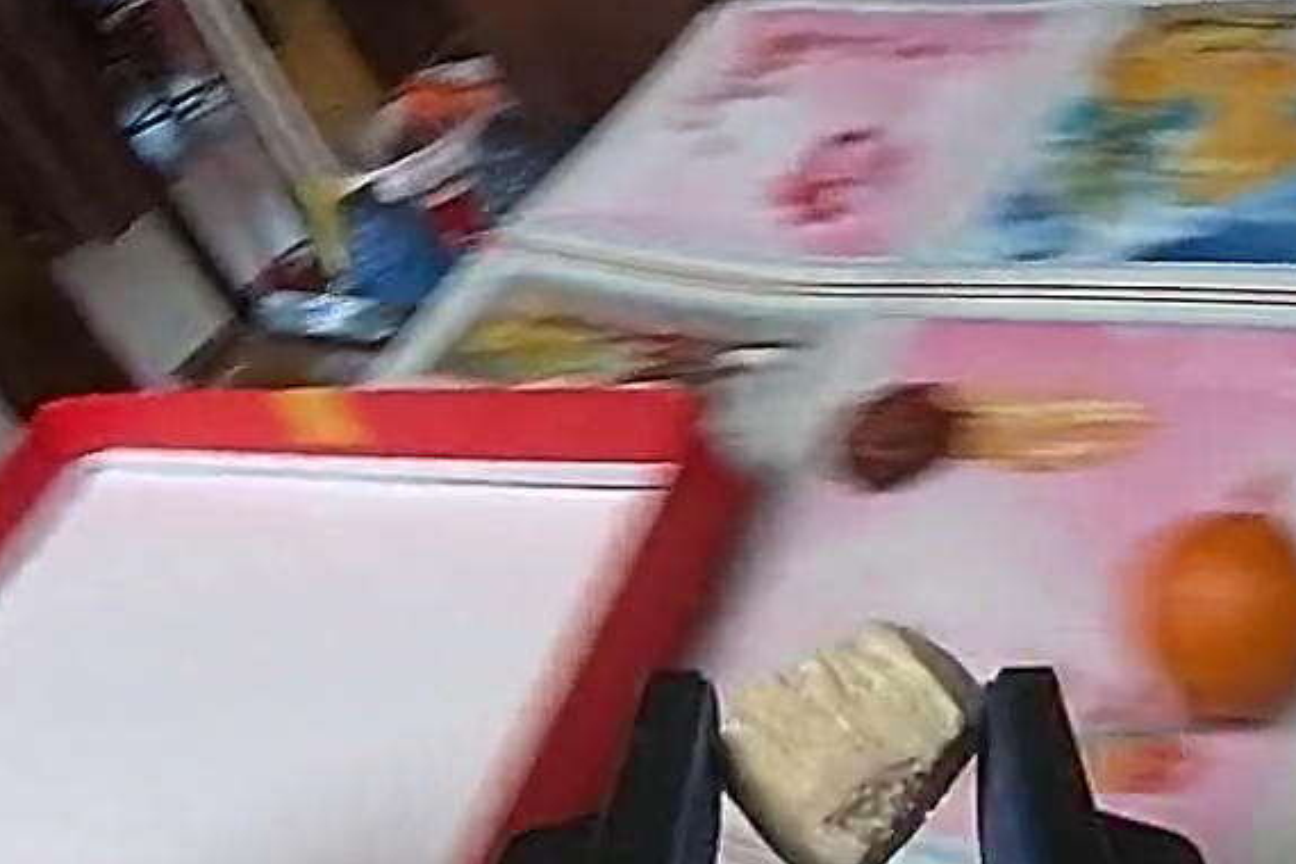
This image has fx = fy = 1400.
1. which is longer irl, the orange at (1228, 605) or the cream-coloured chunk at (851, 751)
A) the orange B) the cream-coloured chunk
A
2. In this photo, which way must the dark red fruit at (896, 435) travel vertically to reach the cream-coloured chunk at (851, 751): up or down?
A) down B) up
A
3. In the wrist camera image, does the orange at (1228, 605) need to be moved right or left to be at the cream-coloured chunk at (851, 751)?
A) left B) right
A
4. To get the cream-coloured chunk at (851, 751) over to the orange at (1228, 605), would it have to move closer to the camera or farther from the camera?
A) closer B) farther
B
